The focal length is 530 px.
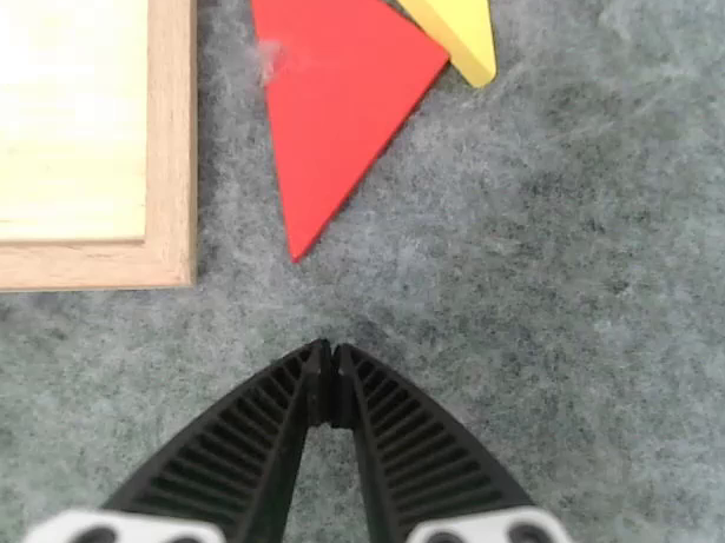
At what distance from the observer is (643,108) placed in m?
0.156

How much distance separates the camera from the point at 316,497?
0.139 m

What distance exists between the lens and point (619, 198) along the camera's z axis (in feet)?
0.504

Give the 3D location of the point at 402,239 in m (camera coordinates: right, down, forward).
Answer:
(0.011, -0.009, 0.147)

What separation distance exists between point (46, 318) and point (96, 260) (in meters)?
0.024

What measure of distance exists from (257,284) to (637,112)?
11.9cm

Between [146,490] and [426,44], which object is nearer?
[146,490]

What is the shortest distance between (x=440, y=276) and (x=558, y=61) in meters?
0.071

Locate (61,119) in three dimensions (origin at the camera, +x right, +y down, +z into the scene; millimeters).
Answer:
(-77, -39, 136)

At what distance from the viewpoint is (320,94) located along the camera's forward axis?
5.45 inches

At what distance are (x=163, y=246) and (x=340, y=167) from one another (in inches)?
1.89

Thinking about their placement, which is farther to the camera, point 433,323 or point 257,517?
point 433,323

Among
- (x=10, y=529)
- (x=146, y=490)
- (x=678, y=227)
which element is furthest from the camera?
(x=678, y=227)

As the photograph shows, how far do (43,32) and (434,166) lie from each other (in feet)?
0.356

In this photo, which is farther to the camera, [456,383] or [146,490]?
[456,383]

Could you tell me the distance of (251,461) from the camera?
8.9 cm

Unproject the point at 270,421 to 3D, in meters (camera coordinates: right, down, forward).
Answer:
(-0.017, 0.028, 0.100)

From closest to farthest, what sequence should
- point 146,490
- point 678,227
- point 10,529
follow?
point 146,490 < point 10,529 < point 678,227

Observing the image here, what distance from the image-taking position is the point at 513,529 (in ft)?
0.245

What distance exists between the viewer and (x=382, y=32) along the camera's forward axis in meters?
0.141

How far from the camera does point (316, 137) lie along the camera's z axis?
0.138 metres

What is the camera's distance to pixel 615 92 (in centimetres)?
15.6

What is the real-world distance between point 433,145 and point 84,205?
3.68 inches
